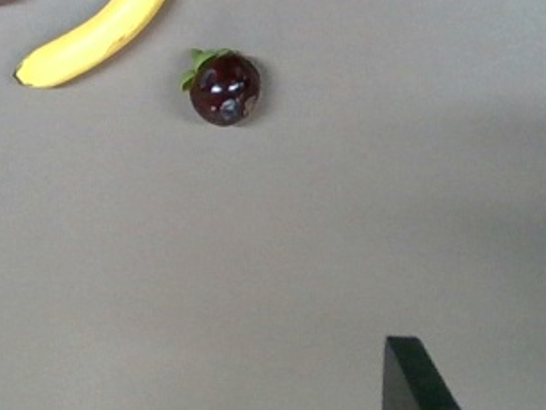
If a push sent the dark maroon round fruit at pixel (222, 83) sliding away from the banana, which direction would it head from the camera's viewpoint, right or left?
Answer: right
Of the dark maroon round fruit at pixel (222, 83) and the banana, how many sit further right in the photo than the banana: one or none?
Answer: one
